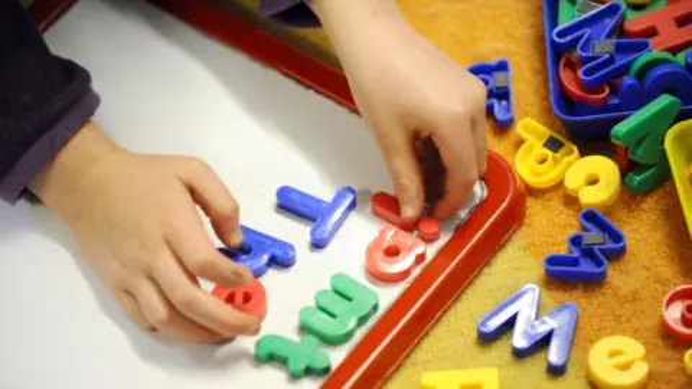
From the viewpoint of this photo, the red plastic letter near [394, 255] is 63 cm away.
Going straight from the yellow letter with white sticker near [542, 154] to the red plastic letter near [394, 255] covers 9 cm.
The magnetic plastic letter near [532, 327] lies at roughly 60 cm from the camera.
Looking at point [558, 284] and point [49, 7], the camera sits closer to point [558, 284].
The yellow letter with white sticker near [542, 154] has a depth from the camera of 66 cm.
